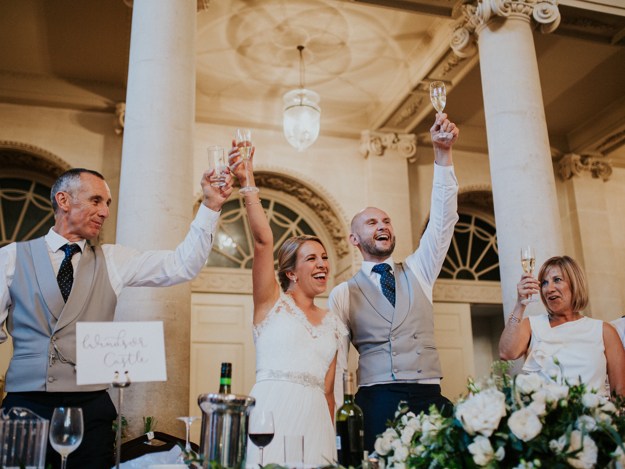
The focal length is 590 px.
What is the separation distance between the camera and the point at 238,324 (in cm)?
819

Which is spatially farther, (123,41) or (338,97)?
(338,97)

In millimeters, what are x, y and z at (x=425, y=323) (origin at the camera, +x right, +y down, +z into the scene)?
(579, 456, 3027)

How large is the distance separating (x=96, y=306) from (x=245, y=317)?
5.78 meters

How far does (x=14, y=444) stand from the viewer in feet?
5.54

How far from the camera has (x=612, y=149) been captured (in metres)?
9.69

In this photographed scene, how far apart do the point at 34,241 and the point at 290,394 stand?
1.32 m

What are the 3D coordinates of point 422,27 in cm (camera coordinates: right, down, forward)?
(137, -258, 734)

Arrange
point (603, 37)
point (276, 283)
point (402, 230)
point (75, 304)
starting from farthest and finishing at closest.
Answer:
point (402, 230) → point (603, 37) → point (276, 283) → point (75, 304)

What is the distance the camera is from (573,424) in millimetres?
1491

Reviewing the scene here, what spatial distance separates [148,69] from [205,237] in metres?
2.06

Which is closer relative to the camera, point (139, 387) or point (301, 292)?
point (301, 292)

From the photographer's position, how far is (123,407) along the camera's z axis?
384 centimetres

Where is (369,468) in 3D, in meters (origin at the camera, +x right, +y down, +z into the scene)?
(0.16, 0.68, 1.71)

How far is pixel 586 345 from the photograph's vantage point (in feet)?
10.4

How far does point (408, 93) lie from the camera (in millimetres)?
8086

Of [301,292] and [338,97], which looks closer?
[301,292]

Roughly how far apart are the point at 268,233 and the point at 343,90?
633cm

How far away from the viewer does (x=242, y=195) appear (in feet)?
8.25

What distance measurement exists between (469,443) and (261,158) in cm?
729

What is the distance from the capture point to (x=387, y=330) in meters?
2.99

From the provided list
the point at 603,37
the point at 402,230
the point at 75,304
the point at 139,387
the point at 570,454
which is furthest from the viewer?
the point at 402,230

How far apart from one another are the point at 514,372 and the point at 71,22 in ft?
20.1
